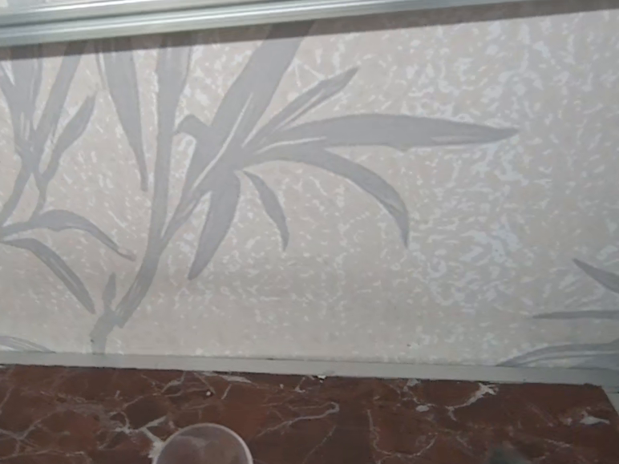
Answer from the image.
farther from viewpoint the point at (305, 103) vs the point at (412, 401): The point at (412, 401)
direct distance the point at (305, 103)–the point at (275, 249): 16.1 cm
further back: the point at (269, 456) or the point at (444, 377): The point at (444, 377)
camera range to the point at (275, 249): 60.7 cm
